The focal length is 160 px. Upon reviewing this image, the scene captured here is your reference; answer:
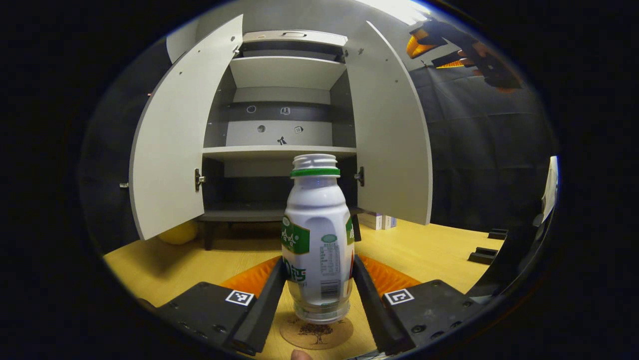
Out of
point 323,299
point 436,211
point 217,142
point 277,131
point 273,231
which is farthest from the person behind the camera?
point 436,211

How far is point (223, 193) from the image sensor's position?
58.9 cm

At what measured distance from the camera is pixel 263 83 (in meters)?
0.630

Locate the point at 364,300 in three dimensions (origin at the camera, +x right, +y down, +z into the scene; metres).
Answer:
(0.031, 0.089, 0.076)

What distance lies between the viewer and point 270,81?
62.0 centimetres

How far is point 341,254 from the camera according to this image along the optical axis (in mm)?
97

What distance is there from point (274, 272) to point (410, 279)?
0.326ft

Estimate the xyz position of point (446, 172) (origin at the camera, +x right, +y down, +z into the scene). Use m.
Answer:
(1.115, -0.098, 1.061)

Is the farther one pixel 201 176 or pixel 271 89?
pixel 271 89

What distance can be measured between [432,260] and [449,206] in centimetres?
106.5

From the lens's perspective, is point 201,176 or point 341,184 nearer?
point 201,176

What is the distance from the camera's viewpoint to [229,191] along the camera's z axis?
605mm

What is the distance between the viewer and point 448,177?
103.6cm

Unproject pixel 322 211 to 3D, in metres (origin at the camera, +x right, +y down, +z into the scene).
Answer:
(0.003, 0.021, 0.099)

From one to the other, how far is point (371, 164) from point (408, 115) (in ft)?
0.604

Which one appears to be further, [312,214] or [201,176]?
[201,176]

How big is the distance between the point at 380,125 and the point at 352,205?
0.938 ft

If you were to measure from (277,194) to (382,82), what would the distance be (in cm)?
60.8

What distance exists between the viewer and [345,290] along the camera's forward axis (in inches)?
4.04

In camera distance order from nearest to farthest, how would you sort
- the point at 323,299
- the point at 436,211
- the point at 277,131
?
the point at 323,299
the point at 277,131
the point at 436,211

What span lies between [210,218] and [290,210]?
38.5cm

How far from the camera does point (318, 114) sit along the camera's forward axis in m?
0.742

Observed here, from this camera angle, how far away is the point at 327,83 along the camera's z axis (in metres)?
0.675
